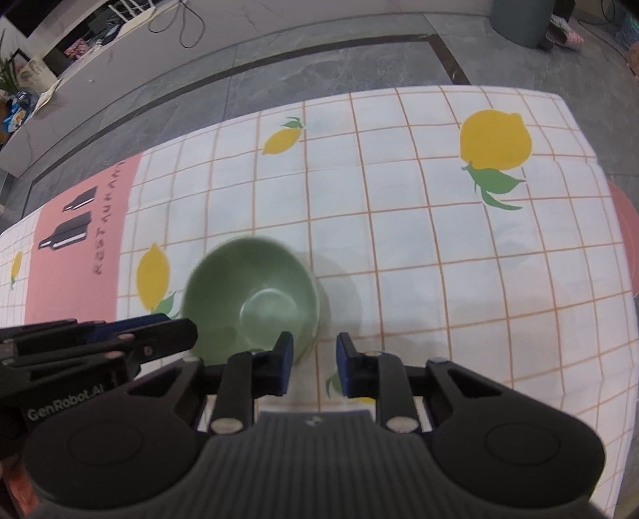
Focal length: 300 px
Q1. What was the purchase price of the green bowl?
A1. The price of the bowl cannot be determined from the photograph.

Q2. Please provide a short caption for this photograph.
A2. Robot gripper above a patterned tabletop

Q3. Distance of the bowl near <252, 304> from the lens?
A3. It's about 224 mm away.

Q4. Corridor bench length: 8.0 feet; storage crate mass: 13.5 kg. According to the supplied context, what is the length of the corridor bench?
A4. 8.0 feet

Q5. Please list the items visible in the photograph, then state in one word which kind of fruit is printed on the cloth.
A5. Lemons

